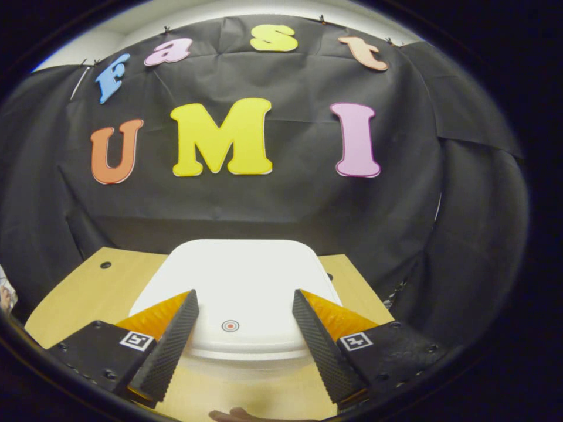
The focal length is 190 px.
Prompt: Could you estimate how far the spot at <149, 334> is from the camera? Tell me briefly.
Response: Around 6.1cm.

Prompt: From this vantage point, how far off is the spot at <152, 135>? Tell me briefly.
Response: 50.9cm, roughly.

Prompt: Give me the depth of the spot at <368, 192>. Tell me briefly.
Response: I'd say 62.5cm.

